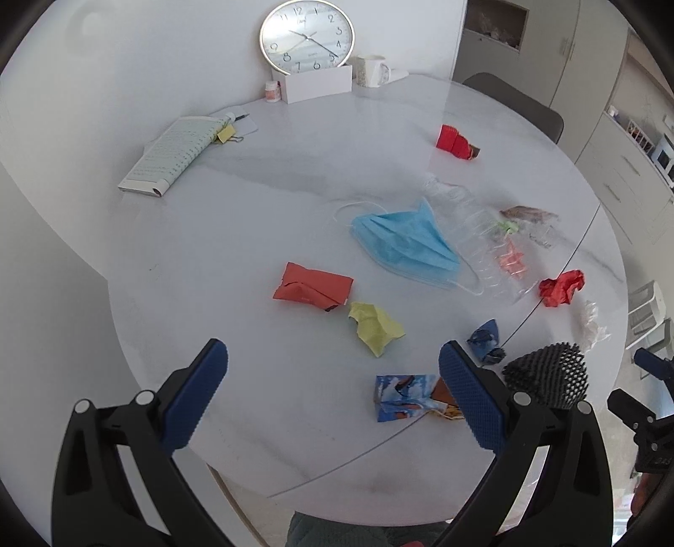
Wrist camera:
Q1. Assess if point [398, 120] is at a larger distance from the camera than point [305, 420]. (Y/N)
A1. Y

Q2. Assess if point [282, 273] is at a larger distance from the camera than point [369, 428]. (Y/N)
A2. Y

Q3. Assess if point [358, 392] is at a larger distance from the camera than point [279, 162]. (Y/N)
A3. N

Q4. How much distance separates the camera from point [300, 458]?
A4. 8.5 inches

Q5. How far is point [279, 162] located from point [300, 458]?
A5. 17.9 inches

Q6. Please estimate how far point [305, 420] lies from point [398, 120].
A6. 24.2 inches

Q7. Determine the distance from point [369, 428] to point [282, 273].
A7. 8.3 inches

